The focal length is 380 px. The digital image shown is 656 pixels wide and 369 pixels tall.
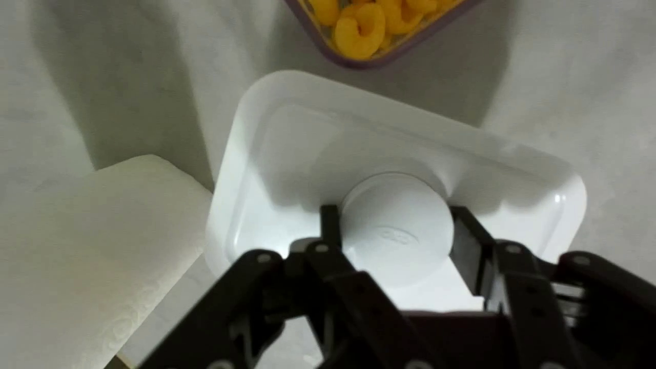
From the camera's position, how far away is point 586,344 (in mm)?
115

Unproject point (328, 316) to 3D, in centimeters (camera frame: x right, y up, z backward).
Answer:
(0.0, -3.6, -10.3)

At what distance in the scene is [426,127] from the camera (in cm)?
17.0

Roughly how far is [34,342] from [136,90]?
21.4 cm

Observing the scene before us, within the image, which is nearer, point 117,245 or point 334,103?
point 334,103

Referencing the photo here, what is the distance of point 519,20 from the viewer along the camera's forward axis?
275 mm

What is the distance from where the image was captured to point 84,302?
17.5 centimetres

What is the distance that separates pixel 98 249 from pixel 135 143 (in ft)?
0.489

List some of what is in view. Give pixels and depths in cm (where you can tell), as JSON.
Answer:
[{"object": "clear food container", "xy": [354, 63]}, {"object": "white lid", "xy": [328, 139], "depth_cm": 17.6}, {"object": "worktop", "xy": [605, 128], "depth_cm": 29.1}]

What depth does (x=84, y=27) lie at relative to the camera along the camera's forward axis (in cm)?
29.5

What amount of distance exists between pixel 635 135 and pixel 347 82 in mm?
227

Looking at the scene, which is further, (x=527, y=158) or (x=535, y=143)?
(x=535, y=143)

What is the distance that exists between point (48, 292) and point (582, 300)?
208 millimetres

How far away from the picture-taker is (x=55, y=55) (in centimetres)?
30.2

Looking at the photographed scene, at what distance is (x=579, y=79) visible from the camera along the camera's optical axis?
28.3 cm

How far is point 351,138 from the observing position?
0.175 meters

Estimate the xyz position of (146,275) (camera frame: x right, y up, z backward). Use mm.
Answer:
(-104, -51, -214)
